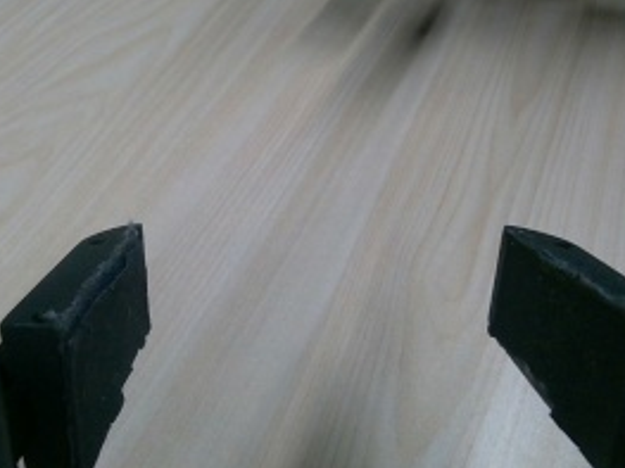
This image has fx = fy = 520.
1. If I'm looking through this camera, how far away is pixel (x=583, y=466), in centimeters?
Estimated at 14.3cm.
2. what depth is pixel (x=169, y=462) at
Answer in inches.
Maybe 5.3in.
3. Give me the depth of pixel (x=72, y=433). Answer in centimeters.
Roughly 6.6cm from the viewpoint.
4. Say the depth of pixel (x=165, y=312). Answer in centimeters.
Approximately 15.9cm.
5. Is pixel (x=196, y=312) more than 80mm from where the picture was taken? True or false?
True.
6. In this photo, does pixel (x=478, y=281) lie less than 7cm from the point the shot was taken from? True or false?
False.
